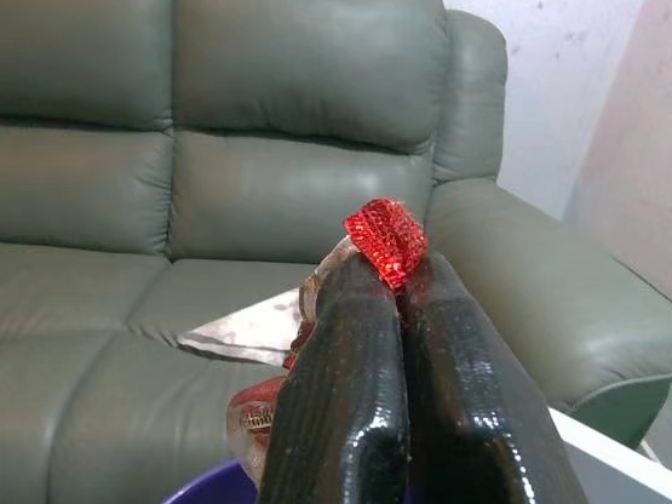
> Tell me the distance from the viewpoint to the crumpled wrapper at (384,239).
Around 85 mm.
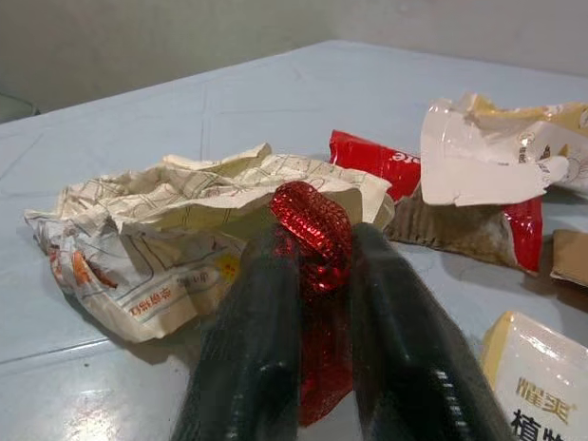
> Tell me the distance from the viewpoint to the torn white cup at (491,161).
Around 209 mm.
